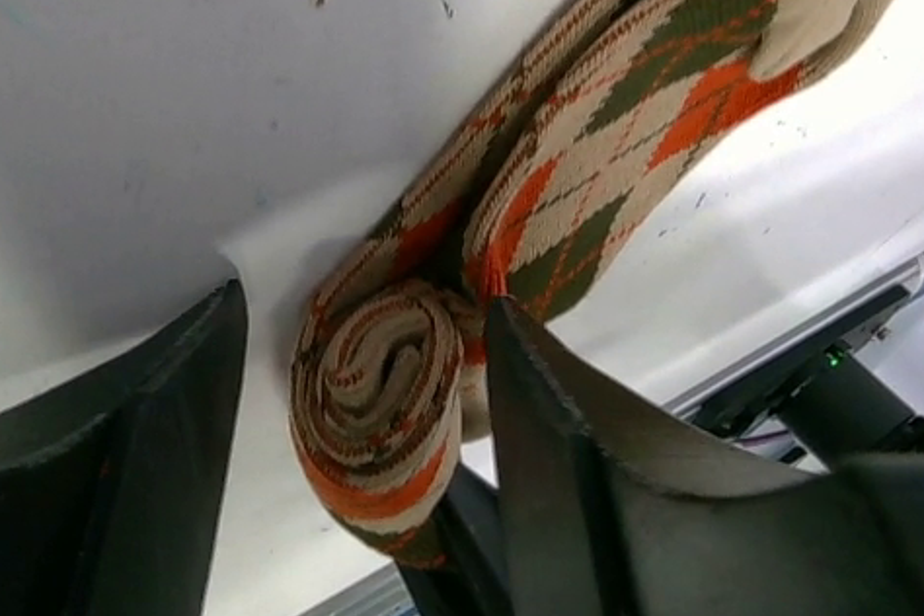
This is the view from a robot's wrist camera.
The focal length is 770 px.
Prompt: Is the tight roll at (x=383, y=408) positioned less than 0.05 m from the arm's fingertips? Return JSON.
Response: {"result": true}

